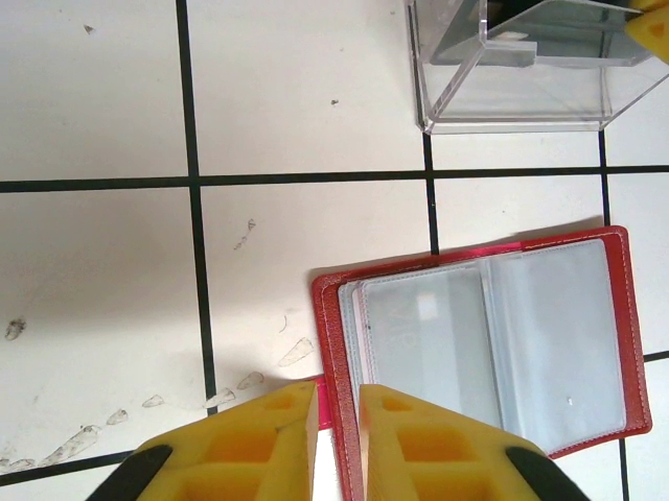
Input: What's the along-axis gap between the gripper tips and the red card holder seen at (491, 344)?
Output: 3in
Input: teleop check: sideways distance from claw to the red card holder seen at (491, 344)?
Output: right: 3in
